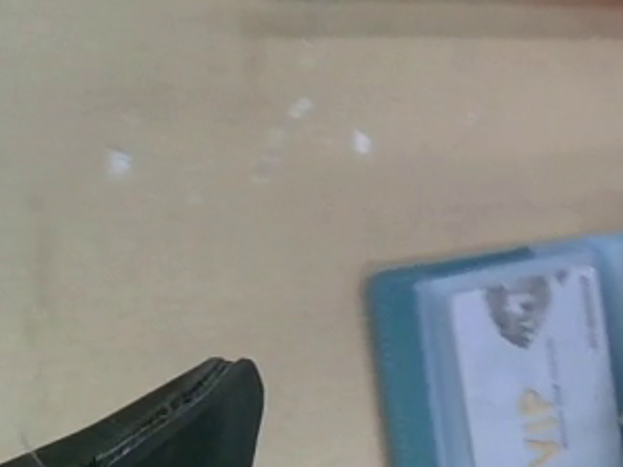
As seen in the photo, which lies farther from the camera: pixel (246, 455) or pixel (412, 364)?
Pixel (412, 364)
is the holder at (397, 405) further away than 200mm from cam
Yes
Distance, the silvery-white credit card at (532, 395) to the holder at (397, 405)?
Roughly 45mm
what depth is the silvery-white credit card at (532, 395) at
Roughly 286mm
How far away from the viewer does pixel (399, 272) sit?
Roughly 285mm
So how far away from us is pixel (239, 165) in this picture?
Roughly 275mm
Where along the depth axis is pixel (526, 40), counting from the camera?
Roughly 298mm
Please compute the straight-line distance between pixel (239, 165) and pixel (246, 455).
Roughly 140mm
